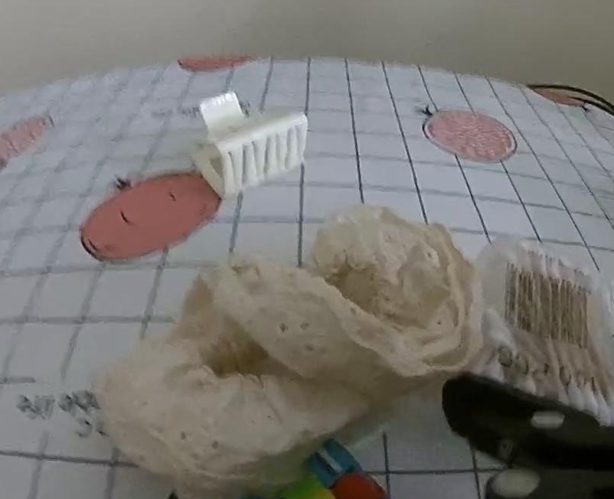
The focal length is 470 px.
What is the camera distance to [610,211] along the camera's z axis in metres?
0.240

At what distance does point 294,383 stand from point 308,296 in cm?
2.1

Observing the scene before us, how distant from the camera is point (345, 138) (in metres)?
0.271

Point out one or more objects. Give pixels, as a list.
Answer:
- cream lace cloth [288, 350]

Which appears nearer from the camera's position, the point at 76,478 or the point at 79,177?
the point at 76,478

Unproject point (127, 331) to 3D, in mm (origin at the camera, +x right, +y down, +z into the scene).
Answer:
(-68, 28, 168)

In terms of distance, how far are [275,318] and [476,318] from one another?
5.3 centimetres

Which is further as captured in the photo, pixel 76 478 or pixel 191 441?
pixel 76 478

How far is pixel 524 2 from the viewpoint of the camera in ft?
1.252

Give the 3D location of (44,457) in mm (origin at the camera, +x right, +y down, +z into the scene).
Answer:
(-91, 63, 130)

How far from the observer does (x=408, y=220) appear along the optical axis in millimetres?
142

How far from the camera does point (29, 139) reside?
0.291 meters

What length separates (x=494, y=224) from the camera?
0.219 meters

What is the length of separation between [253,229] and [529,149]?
0.190m

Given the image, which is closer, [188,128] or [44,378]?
[44,378]

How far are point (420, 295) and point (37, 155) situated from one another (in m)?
0.268

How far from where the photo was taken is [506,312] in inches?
5.20

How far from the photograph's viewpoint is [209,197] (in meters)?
0.227
